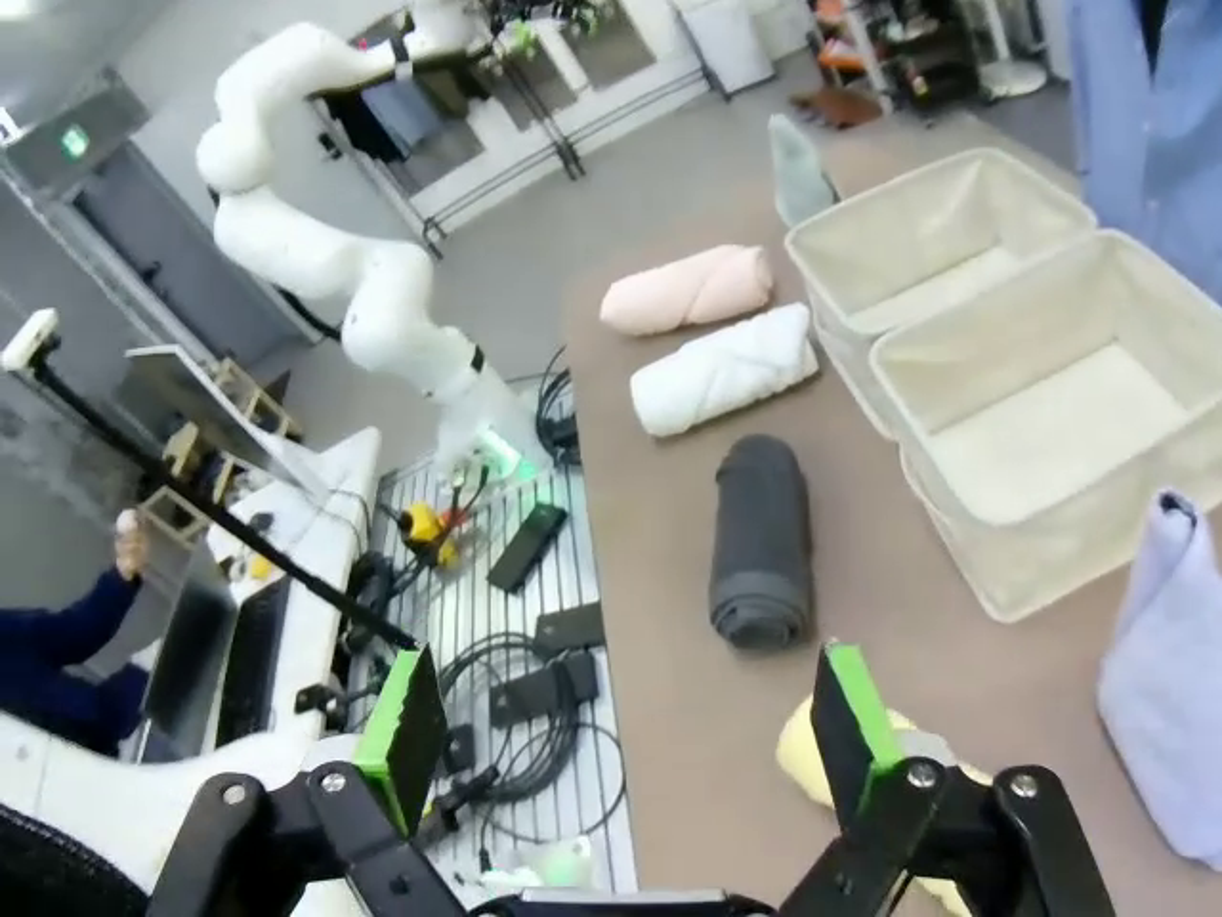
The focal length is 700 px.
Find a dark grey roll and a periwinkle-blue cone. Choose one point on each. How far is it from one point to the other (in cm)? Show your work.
Dark grey roll: at (762, 541), depth ≈ 56.2 cm
Periwinkle-blue cone: at (1169, 669), depth ≈ 30.1 cm
Gap in the image plane ≈ 21.1 cm
Depth gap = 56.2 − 30.1 = 26.1 cm
Total distance = √(gap in the image plane² + depth gap²) = √(21.1² + 26.1²) = 33.6 cm
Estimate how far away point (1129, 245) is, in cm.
46.5
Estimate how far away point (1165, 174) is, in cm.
45.8
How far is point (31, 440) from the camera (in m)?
2.299
